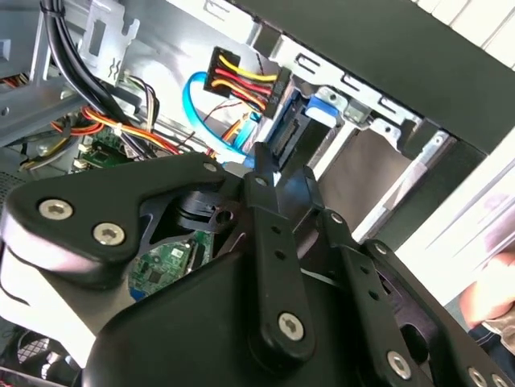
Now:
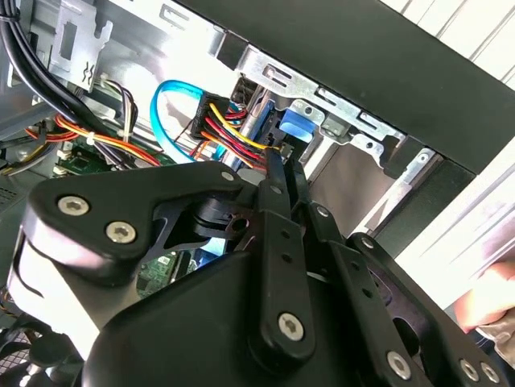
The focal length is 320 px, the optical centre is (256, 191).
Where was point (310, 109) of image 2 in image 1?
[334, 96]
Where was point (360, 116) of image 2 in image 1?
[381, 101]
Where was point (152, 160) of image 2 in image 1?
[172, 149]
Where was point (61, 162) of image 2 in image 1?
[82, 156]
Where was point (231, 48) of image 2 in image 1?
[266, 38]
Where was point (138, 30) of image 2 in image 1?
[158, 29]
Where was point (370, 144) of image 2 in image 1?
[388, 129]
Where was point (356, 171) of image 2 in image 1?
[367, 161]
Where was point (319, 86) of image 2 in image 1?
[344, 73]
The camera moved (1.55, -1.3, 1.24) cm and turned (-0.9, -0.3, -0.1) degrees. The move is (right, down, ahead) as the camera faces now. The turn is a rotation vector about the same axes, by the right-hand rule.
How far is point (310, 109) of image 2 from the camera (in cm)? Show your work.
Match in image 1: (334, 96)
Lens distortion: small
With the camera's turn undone = (334, 96) rotated by (0.9, 0.3, 0.1) degrees = (336, 91)
Shift in x = 336 - 310 = 26 px
Pixels from centre = 336 - 256 = 80 px
Depth = (focal length * move right - pixels from centre * move ahead) / shift = (320 * 1.55 - 80 * 1.24) / 26 = (496 - 99.2) / 26 = 396.8 / 26 = 15.3 cm
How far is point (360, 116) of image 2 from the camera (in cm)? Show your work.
Match in image 1: (381, 101)
Lens distortion: small
With the camera's turn undone = (381, 101) rotated by (0.9, 0.3, 0.1) degrees = (384, 96)
Shift in x = 384 - 360 = 24 px
Pixels from centre = 384 - 256 = 128 px
Depth = (focal length * move right - pixels from centre * move ahead) / shift = (320 * 1.55 - 128 * 1.24) / 24 = (496 - 158.72) / 24 = 337.28 / 24 = 14.1 cm
